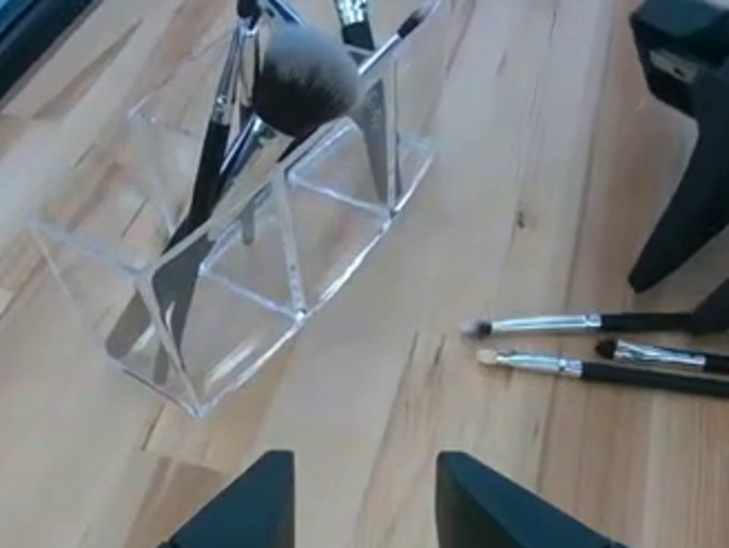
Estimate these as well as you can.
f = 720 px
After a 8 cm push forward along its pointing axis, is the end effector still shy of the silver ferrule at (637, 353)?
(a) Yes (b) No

(a)

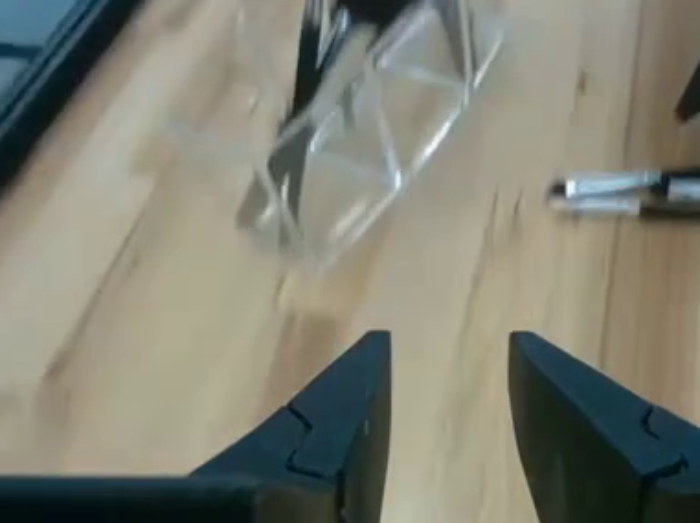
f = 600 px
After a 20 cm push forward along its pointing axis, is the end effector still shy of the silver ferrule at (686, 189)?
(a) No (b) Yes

(a)

